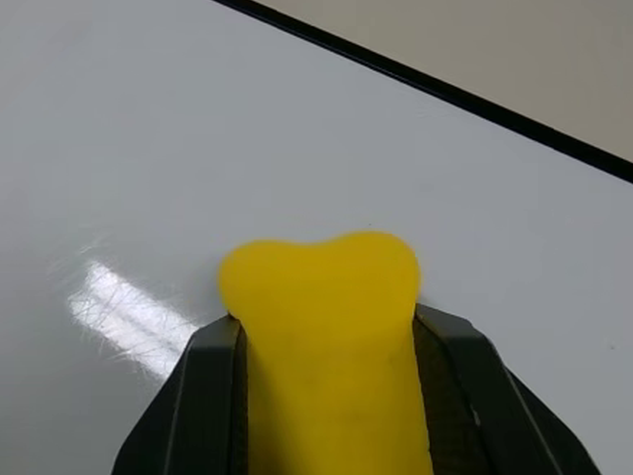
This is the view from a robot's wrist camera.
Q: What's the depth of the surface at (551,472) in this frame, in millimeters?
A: 64 millimeters
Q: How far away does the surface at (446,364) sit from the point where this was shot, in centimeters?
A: 7.9 centimeters
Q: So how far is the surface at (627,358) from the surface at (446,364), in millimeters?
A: 45 millimeters
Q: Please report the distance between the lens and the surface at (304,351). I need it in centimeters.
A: 9.4 centimeters
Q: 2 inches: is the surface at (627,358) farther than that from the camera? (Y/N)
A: Y
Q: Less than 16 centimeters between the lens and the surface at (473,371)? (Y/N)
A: Y
